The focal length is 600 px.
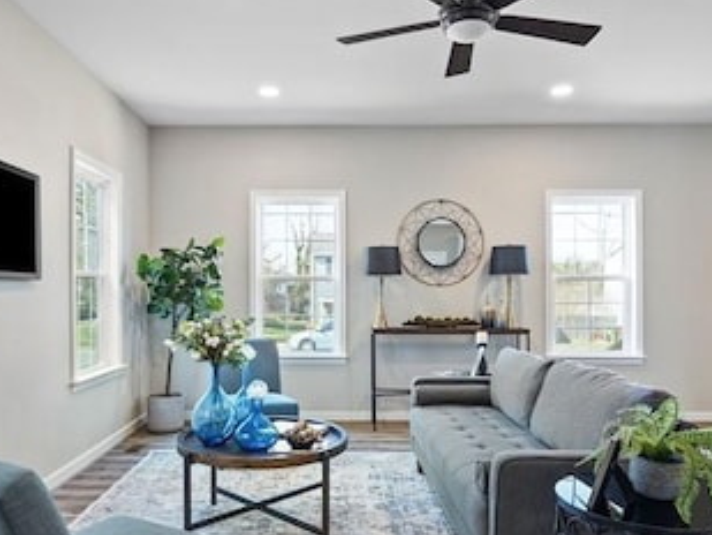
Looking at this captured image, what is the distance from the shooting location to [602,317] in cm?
565

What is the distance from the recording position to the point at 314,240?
5.61 metres

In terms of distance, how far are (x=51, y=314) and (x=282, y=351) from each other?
2.32 metres

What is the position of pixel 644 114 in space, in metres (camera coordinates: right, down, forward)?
(2.45, -1.30, 5.34)

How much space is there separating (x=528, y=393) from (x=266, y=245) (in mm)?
3100

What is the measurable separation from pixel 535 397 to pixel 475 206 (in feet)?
8.98

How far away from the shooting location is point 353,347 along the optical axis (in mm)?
5496

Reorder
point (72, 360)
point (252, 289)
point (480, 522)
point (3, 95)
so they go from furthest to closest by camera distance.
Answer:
point (252, 289), point (72, 360), point (3, 95), point (480, 522)

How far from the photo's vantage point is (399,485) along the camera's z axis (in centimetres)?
357

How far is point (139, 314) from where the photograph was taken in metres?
5.20

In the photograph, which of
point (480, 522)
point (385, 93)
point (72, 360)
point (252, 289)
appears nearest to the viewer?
point (480, 522)

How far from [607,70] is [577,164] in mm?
1434

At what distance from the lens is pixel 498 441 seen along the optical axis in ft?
9.44

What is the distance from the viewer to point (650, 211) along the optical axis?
18.4 ft

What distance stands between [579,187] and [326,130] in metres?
2.37

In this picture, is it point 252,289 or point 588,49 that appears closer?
point 588,49

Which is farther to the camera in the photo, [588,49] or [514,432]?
[588,49]

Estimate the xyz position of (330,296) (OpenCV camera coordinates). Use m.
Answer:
(-0.25, 0.28, 5.59)

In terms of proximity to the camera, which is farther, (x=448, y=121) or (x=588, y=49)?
(x=448, y=121)

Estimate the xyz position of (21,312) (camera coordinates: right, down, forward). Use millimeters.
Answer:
(-1822, 249, 3209)

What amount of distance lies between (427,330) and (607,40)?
2.56 metres

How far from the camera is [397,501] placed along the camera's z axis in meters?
3.30

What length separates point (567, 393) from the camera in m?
2.76
